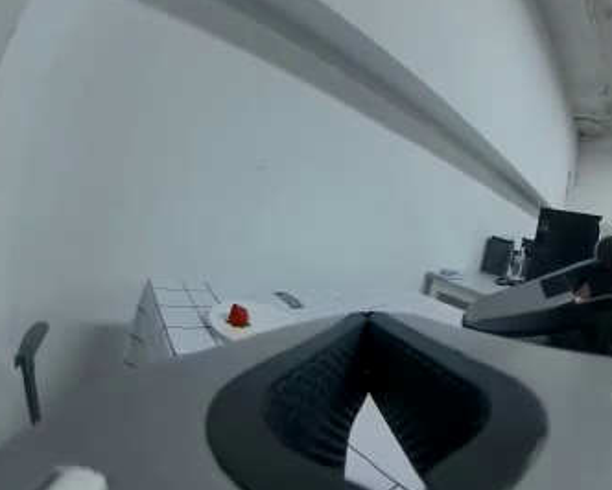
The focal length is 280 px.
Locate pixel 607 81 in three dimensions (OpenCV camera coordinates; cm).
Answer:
(297.8, -151.1, 144.3)

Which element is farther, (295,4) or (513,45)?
(513,45)

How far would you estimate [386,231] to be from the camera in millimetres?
990

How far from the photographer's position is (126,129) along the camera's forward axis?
1.768ft

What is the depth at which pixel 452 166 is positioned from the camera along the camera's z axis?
1.118 metres

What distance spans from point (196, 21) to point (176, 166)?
347 mm

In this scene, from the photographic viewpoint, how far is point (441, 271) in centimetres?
120.8

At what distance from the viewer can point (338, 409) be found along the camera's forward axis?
97 millimetres

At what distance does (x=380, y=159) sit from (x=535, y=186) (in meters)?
1.487

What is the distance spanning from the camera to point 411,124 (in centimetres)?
93.0

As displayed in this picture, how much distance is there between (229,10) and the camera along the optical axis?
542 millimetres

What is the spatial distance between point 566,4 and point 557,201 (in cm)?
178.9

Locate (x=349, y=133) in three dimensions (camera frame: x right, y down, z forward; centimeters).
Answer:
(12.7, -34.4, 80.7)

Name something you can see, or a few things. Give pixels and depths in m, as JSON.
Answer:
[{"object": "table", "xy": [163, 308], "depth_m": 0.479}, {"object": "plate", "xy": [268, 308], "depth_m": 0.578}]

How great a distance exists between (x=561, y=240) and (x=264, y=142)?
1.359 metres

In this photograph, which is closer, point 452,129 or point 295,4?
point 295,4

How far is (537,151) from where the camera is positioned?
143.8 centimetres
